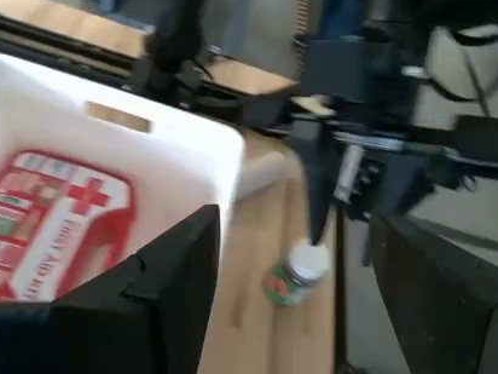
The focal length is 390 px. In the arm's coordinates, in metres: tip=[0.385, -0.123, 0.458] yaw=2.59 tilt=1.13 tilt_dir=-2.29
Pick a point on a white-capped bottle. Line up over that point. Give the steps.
White-capped bottle: at (295, 274)
Where the gripper would land: below the picture
Offset right in the picture ≈ 0.145 m
Offset up in the picture ≈ 0.176 m
Picture right, in the arm's axes = (cos(yaw), sin(yaw)) = (cos(2.59), sin(2.59)) = (-0.852, 0.524)
Picture up, in the arm's axes = (-sin(yaw), cos(yaw)) = (-0.524, -0.852)
Move = offset right · picture right + offset up · picture up = 0.145 · (-0.852, 0.524) + 0.176 · (-0.524, -0.852) = (-0.216, -0.074) m
Target = tip + move = (0.385, -0.123) + (-0.216, -0.074) = (0.169, -0.197) m
Distance to move = √((-0.216)² + (-0.074)²) = 0.228 m
Lined up already (within 0.02 m)? 0.228 ≥ 0.02, so no
